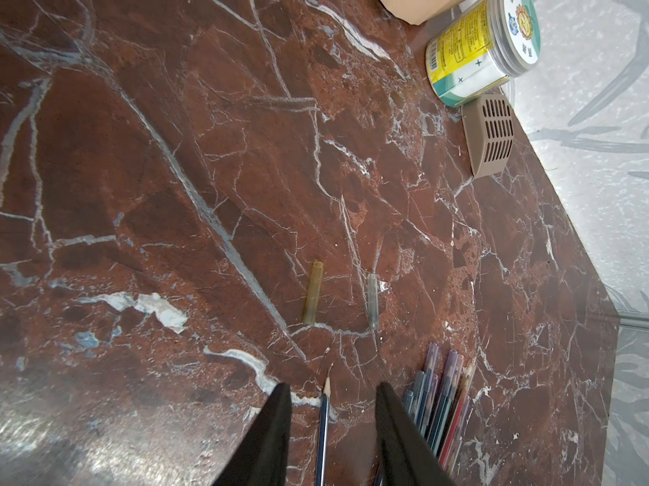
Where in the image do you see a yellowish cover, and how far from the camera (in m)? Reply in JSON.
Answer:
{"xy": [313, 293], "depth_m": 0.221}

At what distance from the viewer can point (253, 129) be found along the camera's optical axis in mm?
206

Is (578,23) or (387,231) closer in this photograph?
(387,231)

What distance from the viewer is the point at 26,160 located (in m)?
0.14

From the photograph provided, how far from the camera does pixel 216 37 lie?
19.5 centimetres

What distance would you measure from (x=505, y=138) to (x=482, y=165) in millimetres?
55

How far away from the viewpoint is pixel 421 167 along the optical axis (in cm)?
30.2

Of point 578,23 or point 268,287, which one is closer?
point 268,287

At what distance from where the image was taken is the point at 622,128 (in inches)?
15.92

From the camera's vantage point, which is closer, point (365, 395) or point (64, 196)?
point (64, 196)

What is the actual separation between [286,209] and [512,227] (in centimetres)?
36.3

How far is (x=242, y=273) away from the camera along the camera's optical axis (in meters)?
0.20

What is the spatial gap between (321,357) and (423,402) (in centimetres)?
13.0

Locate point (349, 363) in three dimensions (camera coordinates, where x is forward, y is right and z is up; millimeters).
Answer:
(242, 23, -100)

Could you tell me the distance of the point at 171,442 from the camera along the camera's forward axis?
171mm

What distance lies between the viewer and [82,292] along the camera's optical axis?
0.15m

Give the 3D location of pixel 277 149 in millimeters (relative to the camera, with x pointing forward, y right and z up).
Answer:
(215, -37, 69)

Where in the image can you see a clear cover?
(372,300)

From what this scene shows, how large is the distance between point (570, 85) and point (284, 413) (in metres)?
0.56
